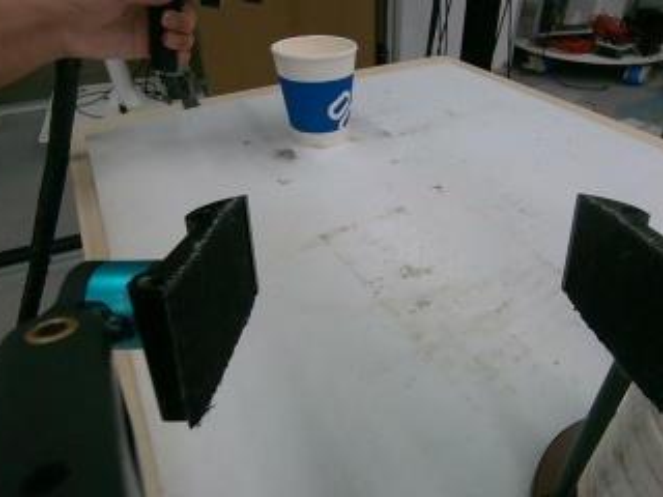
I'd like to know the width of the cup near (315,59). Answer in cm. Roughly is fine. Leave out the unit.
7
Estimate depth: the cup near (315,59). Answer in cm. Roughly is fine. Leave out the unit.
40
What's your best estimate of how long the cup near (315,59) is? Answer in cm. Roughly is fine. Leave out the unit.
11
